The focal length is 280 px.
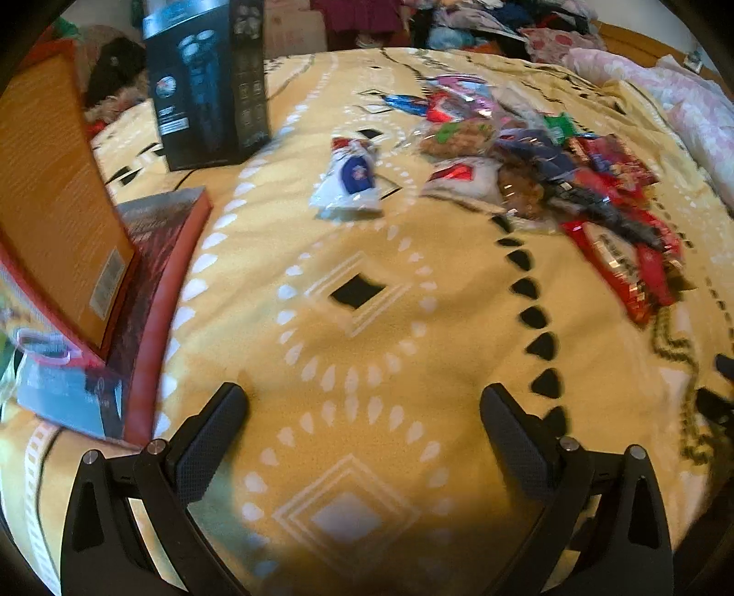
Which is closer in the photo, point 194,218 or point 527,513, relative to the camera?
point 527,513

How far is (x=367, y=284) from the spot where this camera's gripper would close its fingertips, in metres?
0.044

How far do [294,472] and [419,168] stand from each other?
0.220m

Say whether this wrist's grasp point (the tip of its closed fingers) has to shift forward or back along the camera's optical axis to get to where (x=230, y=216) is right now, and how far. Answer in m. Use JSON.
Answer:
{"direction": "forward", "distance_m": 0.036}

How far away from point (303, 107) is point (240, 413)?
14.20 inches

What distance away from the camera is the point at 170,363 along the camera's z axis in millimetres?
109

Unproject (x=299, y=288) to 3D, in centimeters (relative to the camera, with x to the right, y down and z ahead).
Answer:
(-3.2, -0.8, 13.3)

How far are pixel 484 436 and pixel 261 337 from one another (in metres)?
0.102

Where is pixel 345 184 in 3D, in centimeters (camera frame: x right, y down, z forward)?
(-1.3, -7.3, 16.0)

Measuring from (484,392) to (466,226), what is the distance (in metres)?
0.103

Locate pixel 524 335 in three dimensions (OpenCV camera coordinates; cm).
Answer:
(7.6, 1.5, 11.9)

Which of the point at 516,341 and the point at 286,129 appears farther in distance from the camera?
the point at 286,129

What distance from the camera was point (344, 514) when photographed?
0.254 ft

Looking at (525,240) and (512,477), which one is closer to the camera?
(512,477)

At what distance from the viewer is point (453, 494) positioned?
81 mm

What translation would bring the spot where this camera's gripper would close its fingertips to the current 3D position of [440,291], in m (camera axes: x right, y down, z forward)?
(0.036, -0.041, 0.001)

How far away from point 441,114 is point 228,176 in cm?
21.7

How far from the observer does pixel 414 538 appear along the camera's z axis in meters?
0.072

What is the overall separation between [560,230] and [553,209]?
16 millimetres

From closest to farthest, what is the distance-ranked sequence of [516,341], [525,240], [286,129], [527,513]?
[527,513] → [516,341] → [525,240] → [286,129]

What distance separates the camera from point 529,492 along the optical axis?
0.193 ft

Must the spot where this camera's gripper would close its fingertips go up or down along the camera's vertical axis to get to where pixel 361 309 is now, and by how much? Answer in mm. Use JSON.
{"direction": "up", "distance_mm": 32}

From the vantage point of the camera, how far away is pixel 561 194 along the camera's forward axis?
0.494ft

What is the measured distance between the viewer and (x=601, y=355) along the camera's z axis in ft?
0.358

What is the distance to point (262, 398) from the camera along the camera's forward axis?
103mm

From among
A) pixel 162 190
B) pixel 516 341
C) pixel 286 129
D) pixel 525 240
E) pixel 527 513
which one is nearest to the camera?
pixel 527 513

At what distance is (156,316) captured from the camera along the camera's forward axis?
11.4cm
